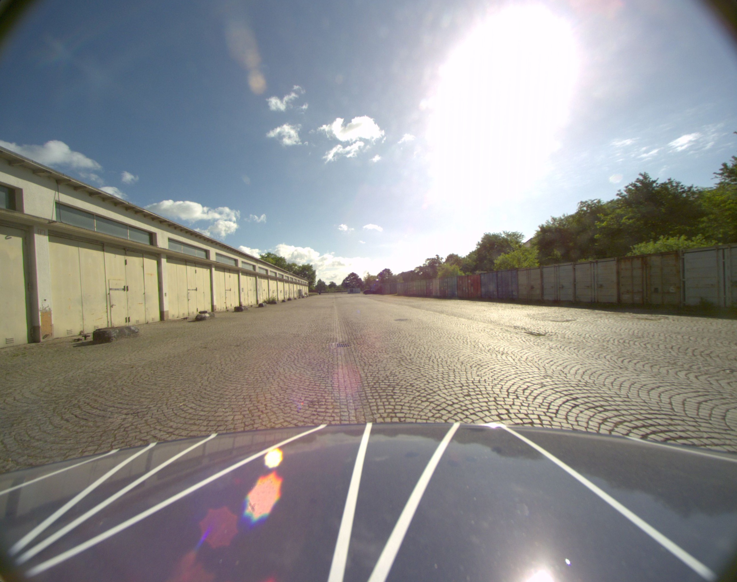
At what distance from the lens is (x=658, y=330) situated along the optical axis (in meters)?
7.92

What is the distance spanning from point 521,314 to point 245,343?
12789 millimetres

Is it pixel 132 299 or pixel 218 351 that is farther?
pixel 132 299

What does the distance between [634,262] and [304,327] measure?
16.5m

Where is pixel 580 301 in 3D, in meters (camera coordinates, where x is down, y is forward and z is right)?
(0.48, 15.70, 12.76)

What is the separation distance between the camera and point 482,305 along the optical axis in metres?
18.7

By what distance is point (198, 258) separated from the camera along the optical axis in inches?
691

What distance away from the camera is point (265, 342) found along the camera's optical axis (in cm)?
885

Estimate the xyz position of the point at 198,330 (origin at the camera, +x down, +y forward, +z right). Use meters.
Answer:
(1.62, 11.34, -7.53)

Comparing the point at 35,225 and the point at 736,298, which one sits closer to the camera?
the point at 35,225

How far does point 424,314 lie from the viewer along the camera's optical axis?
15611 millimetres

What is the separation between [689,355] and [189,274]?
22214 mm

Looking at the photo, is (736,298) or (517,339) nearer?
(517,339)

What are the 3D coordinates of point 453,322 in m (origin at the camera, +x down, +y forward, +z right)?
(1.34, 12.15, 3.91)

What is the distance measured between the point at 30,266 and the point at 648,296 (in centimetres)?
2436

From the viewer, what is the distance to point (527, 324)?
10588 mm

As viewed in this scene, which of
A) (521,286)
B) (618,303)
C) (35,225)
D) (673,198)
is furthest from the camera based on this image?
(673,198)

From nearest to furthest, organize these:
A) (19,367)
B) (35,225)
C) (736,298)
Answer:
(19,367), (35,225), (736,298)

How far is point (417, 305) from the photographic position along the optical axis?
74.4 feet

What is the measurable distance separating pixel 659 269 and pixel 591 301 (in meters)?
3.56

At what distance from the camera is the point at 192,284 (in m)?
17.4

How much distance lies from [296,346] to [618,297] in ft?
53.7

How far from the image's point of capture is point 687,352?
5719 millimetres
